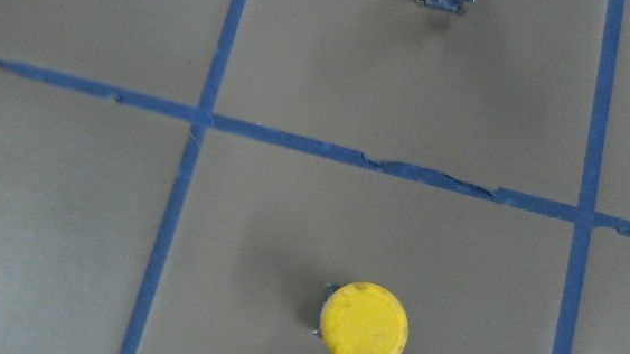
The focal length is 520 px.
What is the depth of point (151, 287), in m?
0.317
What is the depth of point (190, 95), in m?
0.338
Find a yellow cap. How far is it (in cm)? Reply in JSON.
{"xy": [365, 323], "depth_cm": 22.8}
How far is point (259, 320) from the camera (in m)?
0.308
